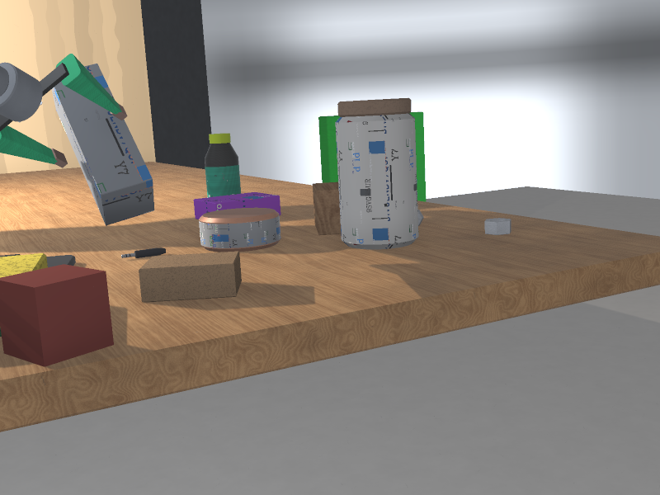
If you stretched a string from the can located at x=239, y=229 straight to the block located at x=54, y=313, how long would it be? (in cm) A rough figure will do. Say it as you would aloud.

Thirty-three centimetres

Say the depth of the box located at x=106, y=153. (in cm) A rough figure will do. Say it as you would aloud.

Ninety-eight centimetres

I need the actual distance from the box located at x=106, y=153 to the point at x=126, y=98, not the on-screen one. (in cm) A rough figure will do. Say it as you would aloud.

One hundred forty-three centimetres

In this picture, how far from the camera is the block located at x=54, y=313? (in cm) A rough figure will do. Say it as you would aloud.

Forty-five centimetres

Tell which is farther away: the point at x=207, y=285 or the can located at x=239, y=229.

The can located at x=239, y=229

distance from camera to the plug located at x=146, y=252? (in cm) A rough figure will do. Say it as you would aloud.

Seventy-seven centimetres

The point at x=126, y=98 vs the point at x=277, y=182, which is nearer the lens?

The point at x=277, y=182

